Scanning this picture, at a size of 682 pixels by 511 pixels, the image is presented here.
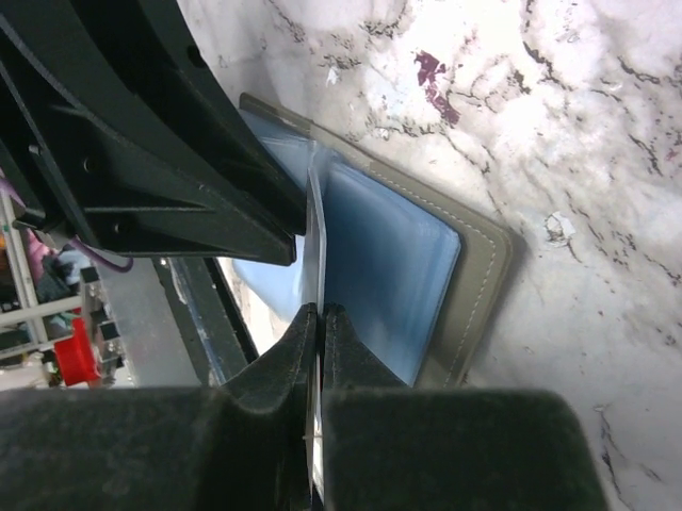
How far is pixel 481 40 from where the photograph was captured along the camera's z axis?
4.38 inches

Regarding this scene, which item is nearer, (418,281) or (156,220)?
(418,281)

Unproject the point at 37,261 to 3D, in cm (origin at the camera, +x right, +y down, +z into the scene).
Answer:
(-139.1, 1.3, 187.2)

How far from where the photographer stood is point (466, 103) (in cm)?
11.9

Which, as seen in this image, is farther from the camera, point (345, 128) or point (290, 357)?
point (345, 128)

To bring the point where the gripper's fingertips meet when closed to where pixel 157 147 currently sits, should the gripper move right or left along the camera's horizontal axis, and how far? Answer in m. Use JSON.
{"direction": "left", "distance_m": 0.055}

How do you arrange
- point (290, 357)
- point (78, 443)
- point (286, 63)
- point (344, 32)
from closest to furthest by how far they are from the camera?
point (78, 443) < point (290, 357) < point (344, 32) < point (286, 63)

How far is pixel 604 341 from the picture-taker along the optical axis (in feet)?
0.343

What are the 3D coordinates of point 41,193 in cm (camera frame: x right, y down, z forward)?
(-11.1, -2.4, 15.2)

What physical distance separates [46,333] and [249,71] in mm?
2243

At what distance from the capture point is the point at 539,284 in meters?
0.115

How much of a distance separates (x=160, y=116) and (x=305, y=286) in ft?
0.309

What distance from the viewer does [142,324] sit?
560 mm

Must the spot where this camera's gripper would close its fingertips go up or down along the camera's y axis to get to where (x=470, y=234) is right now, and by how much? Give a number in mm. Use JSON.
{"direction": "up", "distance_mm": 27}

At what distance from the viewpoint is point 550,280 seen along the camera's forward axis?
11.2cm

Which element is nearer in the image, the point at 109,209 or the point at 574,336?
the point at 574,336

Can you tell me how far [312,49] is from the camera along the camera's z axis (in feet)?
0.541

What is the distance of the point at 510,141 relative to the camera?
11.1 centimetres

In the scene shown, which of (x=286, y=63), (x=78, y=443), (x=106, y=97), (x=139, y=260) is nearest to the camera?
(x=78, y=443)

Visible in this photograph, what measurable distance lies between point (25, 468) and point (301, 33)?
0.175 metres

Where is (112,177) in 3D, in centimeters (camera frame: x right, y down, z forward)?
(-8.4, -2.9, 15.0)

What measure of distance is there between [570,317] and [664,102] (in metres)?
0.054

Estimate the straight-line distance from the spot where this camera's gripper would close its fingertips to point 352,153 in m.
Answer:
0.061

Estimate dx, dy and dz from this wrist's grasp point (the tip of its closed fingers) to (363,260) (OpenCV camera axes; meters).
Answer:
(0.013, -0.019, 0.010)

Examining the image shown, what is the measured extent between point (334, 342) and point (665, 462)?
85mm

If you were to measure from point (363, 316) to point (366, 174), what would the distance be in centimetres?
5.5

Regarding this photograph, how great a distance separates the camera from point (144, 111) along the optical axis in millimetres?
134
